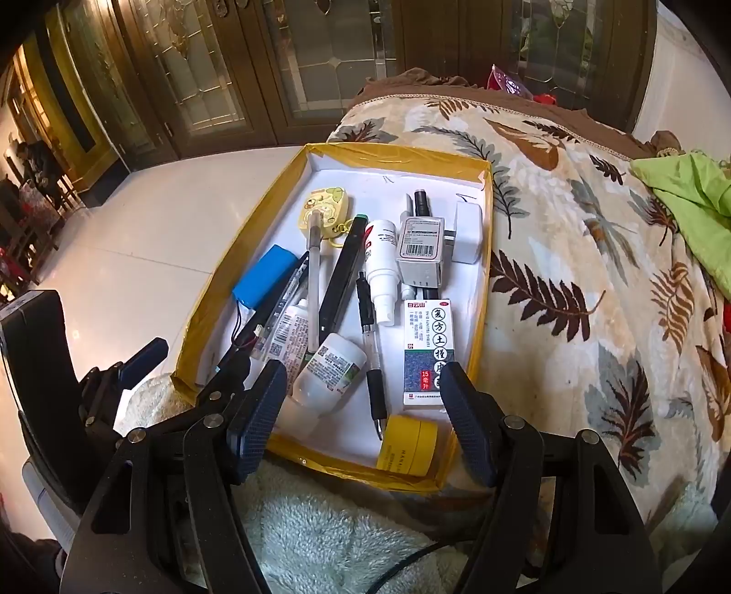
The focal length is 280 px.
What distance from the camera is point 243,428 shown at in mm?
69

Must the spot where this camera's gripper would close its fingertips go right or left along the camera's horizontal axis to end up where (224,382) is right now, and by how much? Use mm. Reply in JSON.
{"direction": "left", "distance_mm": 81}

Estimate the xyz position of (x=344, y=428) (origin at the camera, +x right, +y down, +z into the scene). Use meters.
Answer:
(-0.013, 0.095, 0.191)

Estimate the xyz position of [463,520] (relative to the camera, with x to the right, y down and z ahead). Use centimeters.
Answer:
(6.9, 15.2, 13.9)

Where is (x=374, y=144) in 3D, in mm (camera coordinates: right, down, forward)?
(13, -179, 293)

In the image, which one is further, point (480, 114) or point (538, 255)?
point (480, 114)

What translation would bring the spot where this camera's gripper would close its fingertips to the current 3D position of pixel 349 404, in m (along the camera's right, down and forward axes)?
(-0.011, 0.042, 0.070)

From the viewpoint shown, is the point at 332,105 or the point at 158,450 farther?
the point at 332,105

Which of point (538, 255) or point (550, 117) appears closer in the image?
point (538, 255)

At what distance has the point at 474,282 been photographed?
239mm

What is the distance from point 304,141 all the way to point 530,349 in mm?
1364

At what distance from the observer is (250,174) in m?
1.137

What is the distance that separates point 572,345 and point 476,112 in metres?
0.428

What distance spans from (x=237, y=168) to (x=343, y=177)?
1.158 meters

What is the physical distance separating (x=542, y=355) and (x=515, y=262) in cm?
9.8

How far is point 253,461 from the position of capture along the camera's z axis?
71 mm

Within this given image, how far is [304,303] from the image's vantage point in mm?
234

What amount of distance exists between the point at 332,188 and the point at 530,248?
0.223 metres

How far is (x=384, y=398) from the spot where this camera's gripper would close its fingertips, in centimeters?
7.7

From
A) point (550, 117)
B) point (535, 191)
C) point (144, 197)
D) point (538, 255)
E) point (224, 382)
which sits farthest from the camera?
point (144, 197)

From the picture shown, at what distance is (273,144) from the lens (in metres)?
1.259

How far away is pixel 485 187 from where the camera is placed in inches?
11.11

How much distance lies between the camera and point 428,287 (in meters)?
0.227

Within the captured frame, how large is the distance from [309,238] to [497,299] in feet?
0.590

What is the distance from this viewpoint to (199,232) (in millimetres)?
982

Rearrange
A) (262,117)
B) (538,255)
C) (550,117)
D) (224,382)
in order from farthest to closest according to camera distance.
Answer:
(262,117), (550,117), (538,255), (224,382)

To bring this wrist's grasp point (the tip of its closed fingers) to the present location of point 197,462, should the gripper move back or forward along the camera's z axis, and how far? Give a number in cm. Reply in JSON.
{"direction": "back", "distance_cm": 7.5}
